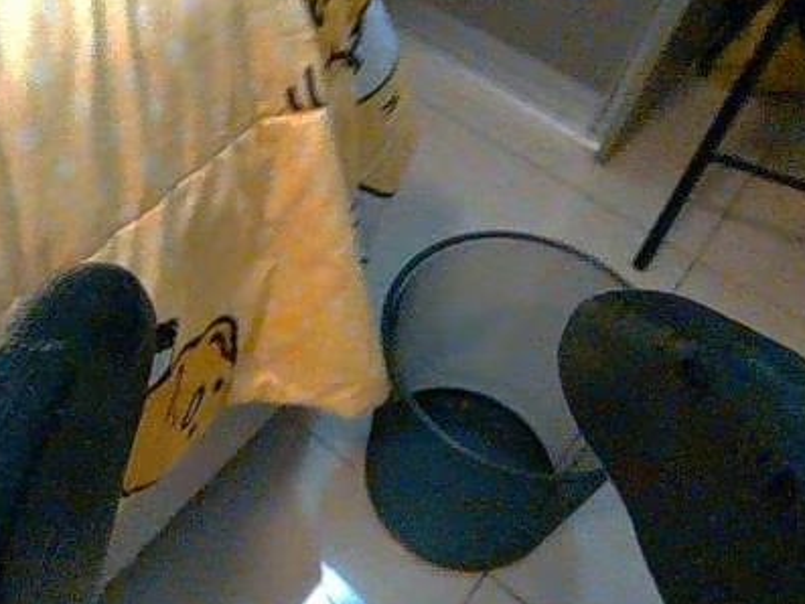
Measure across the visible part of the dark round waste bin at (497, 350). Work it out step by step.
Real size ≈ 33.8 cm
Endpoints: (475, 568), (510, 231)
Apparent size = √((510 - 475)² + (568 - 231)²) = 339 px
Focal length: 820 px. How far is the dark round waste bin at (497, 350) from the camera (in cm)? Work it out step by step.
Distance = focal length × real size / apparent size = 820 × 33.8 / 339 = 81.8 cm
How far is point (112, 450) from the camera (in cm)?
8.6
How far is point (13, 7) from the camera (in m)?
0.352
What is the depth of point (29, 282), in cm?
38.3
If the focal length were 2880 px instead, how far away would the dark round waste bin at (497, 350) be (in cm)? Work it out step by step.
Distance = focal length × real size / apparent size = 2880 × 33.8 / 339 = 287.2 cm
